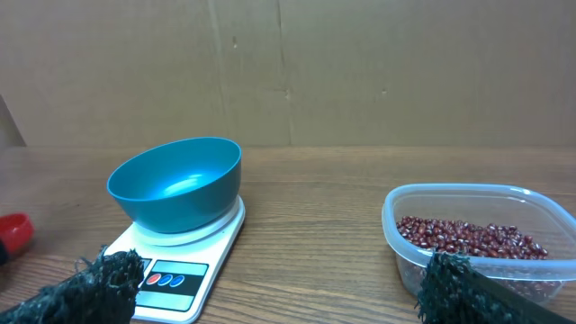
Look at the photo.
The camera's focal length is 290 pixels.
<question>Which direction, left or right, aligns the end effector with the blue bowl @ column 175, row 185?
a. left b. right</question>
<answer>a</answer>
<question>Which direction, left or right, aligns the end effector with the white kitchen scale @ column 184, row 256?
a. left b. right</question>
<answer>a</answer>
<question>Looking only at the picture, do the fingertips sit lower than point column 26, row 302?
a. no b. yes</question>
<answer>a</answer>
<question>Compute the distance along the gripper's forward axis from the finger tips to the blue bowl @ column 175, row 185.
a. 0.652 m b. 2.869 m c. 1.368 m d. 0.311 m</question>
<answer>d</answer>
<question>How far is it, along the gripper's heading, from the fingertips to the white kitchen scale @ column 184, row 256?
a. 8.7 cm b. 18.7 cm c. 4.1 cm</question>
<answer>b</answer>
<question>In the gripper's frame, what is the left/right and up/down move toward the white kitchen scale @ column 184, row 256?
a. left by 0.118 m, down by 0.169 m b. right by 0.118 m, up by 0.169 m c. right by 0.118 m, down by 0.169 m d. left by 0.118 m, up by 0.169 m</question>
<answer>a</answer>
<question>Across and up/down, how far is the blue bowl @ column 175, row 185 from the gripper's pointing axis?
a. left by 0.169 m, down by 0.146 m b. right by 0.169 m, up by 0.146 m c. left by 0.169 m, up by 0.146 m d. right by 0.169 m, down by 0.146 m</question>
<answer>a</answer>
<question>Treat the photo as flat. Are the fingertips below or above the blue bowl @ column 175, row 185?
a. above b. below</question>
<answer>b</answer>
